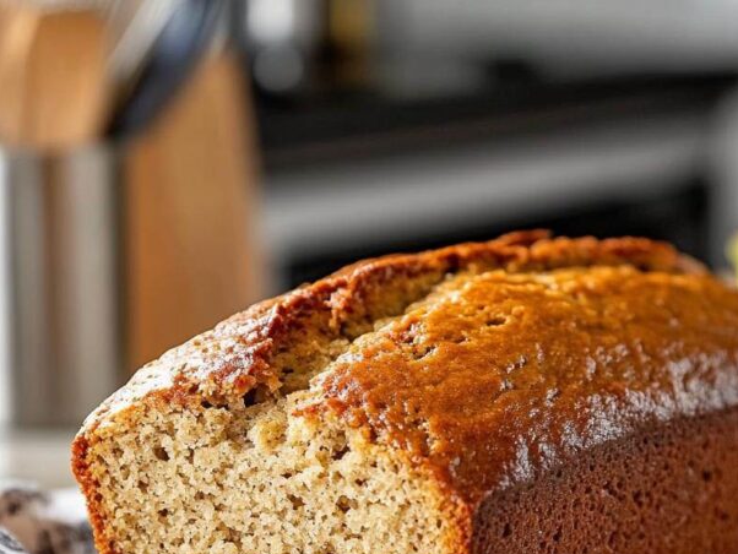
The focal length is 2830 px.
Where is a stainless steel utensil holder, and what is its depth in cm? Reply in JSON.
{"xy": [36, 283], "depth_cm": 154.4}
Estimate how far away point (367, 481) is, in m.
1.076
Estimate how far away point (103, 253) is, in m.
1.558
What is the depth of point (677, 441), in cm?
118.8
